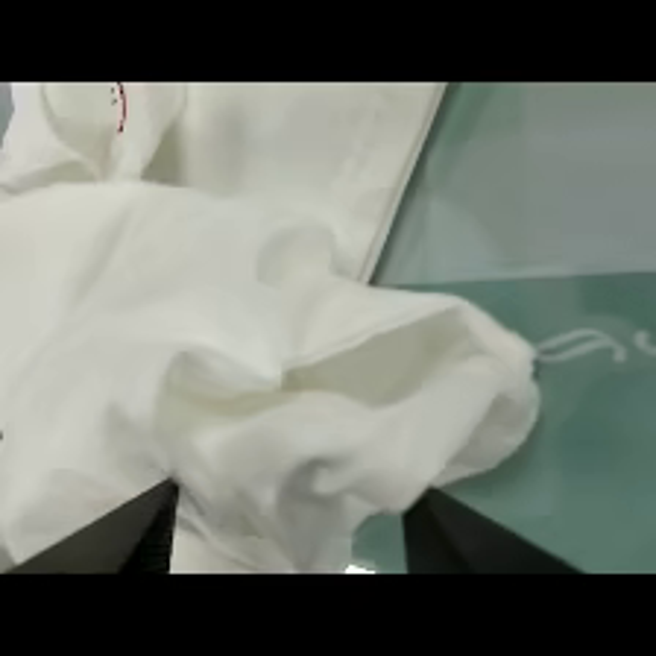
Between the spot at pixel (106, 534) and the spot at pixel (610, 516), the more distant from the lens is the spot at pixel (610, 516).
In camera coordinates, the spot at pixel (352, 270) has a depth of 9.2 inches.
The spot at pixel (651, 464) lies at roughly 6.9 inches from the camera.
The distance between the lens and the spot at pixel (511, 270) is 7.7 inches.
